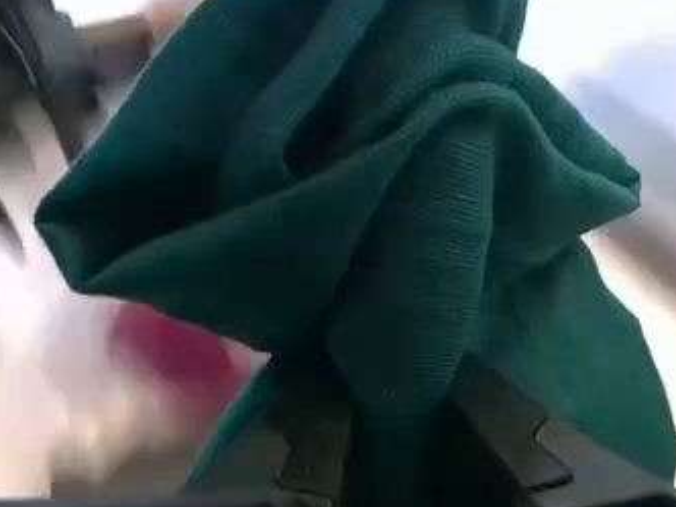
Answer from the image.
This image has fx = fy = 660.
Input: Find the distance between the folded dark green towel @ 375,204 and the camera. Give it in centimeters.
Output: 8.2 centimetres.
Input: How far into the scene is the spot at 424,58, counting from the camera? Give it in centimeters.
Output: 8.6 centimetres.
Input: In the actual world, the spot at 666,161 is how far from the folded dark green towel @ 375,204? Give it in centimeters.
Output: 221.6 centimetres.
Input: Compared to the spot at 530,121, how much farther from the lens is the spot at 666,161? Give it in centimeters.
Output: 195.0 centimetres.
Input: depth of the spot at 282,155
Give it in centimeters.
Output: 8.5 centimetres.
Input: Say the depth of the spot at 554,420. Give it in centimeters.
Output: 7.3 centimetres.
